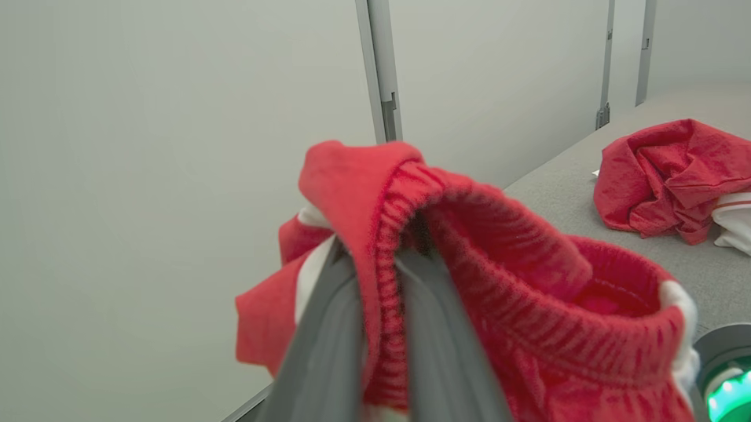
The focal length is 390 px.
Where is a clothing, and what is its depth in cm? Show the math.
Location: (687, 177)
Edge pixels: (687, 241), (707, 125)
Span in pixels = √((707 - 687)² + (241 - 125)²) = 118 px
True span ≈ 13.0 cm
Depth = focal length · true span / span in pixels = 390 · 13.0 / 118 = 43.0 cm
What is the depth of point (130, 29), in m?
0.439
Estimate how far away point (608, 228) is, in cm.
48.3
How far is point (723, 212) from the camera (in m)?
0.397
